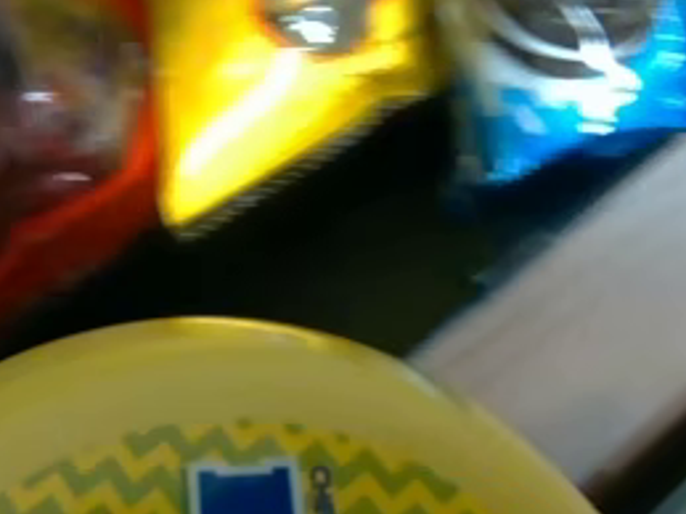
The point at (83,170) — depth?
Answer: approximately 14 centimetres
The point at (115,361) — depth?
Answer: approximately 7 centimetres
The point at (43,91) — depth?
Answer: approximately 13 centimetres
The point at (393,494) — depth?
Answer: approximately 7 centimetres
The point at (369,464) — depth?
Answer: approximately 7 centimetres
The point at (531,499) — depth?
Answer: approximately 7 centimetres
